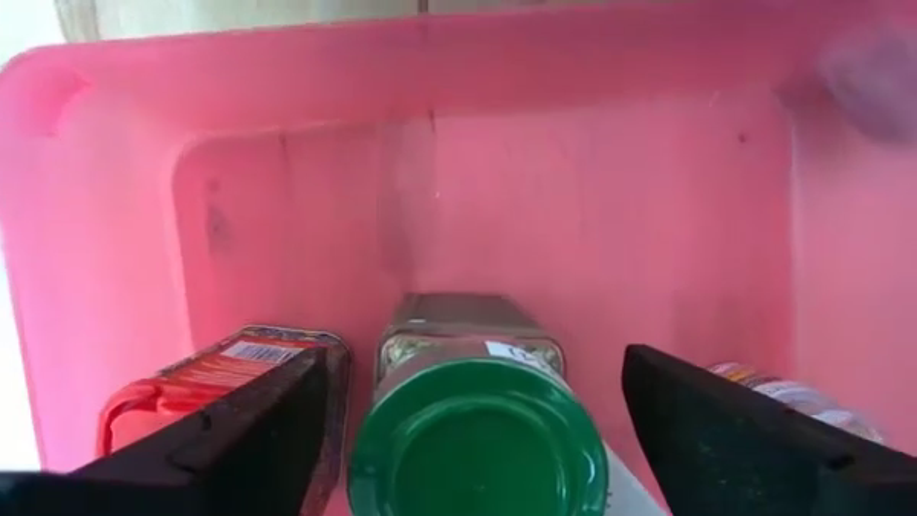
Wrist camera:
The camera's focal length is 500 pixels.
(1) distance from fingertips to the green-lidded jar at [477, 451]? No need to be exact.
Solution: 1 inch
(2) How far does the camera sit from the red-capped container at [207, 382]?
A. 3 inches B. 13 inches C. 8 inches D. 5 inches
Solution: D. 5 inches
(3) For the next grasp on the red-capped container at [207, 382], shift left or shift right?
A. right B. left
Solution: B. left
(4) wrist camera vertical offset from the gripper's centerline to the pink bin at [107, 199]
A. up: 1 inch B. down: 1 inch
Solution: A. up: 1 inch
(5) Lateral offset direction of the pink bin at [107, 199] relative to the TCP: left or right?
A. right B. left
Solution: B. left
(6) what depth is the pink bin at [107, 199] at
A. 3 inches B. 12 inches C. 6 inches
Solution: C. 6 inches
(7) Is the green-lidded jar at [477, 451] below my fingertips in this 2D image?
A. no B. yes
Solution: B. yes
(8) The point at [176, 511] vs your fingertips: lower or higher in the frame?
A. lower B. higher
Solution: A. lower
